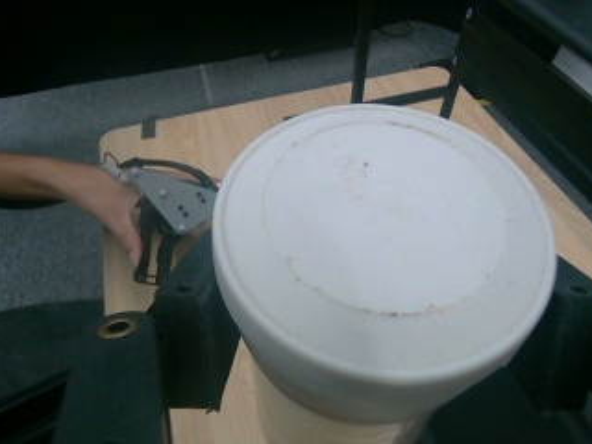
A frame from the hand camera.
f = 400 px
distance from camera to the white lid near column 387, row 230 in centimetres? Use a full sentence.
In this image, the depth of the white lid near column 387, row 230 is roughly 6.6 centimeters.
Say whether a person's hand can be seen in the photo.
Yes, at the left.
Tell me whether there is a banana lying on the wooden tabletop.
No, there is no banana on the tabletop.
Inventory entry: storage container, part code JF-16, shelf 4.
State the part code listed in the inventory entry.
The part code listed is JF-16.
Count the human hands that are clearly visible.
One hand.
